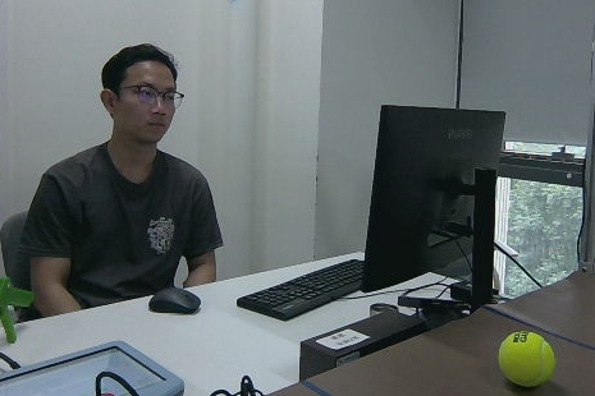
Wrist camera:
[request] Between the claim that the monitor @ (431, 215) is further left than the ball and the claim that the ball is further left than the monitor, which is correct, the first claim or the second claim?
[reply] the first claim
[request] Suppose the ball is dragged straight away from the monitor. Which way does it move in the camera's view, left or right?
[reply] right
